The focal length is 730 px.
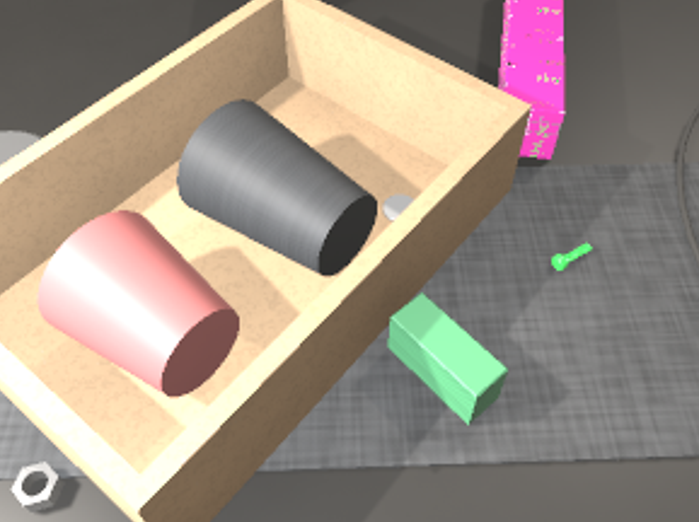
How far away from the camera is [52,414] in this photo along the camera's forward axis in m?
0.31

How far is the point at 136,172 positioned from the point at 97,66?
0.474 ft

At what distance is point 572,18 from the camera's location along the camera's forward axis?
0.60 meters

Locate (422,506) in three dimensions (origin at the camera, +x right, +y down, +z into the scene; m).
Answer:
(0.036, 0.121, 0.367)

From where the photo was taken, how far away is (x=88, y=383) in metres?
0.40

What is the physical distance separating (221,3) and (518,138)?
30.9 centimetres

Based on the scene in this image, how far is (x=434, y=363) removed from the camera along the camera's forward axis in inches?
14.91

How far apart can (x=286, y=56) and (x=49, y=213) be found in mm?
206

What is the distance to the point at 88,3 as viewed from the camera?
0.61 metres

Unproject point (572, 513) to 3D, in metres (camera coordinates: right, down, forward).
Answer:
(0.110, 0.124, 0.365)

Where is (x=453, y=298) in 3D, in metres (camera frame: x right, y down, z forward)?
(0.062, 0.022, 0.436)

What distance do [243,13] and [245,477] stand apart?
29.3 cm

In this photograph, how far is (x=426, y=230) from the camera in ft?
1.28

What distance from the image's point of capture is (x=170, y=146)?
484 mm

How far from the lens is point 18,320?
1.395ft

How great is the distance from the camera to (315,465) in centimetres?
37.8
